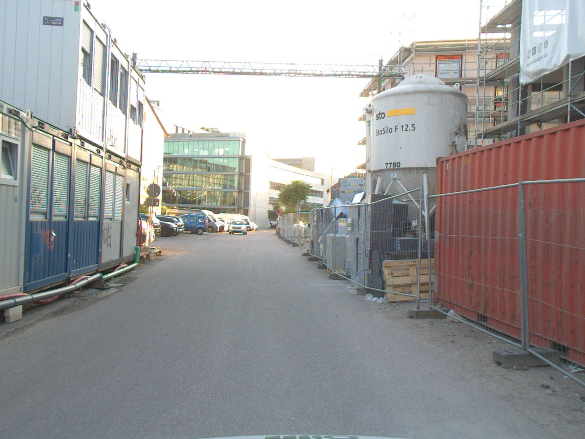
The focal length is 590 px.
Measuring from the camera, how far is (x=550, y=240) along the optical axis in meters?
7.03

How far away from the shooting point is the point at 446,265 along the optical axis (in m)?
10.3

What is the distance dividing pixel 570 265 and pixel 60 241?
28.8 feet

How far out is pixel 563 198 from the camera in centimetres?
684

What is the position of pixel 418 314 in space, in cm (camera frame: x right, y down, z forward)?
(234, 168, 1102)

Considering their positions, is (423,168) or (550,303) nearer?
(550,303)

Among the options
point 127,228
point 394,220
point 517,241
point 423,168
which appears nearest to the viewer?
point 517,241

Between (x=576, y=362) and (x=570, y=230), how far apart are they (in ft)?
4.69

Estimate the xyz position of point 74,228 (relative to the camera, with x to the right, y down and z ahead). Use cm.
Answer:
(-450, 17, 1207)

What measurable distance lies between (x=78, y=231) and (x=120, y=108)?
485cm

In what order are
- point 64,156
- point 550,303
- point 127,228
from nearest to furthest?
point 550,303, point 64,156, point 127,228

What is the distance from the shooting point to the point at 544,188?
6.17 m

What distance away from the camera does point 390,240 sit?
12.9 meters

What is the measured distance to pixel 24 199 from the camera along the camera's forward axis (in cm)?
932

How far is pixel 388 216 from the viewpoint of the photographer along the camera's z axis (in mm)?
12933

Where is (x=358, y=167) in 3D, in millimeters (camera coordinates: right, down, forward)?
(5550, -4175, 50118)

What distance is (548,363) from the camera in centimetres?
627

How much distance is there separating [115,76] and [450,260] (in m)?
9.66

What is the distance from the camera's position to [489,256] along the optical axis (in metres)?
8.71

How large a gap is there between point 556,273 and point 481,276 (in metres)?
1.92

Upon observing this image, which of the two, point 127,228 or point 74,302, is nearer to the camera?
point 74,302

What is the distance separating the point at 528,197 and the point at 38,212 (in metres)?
7.73
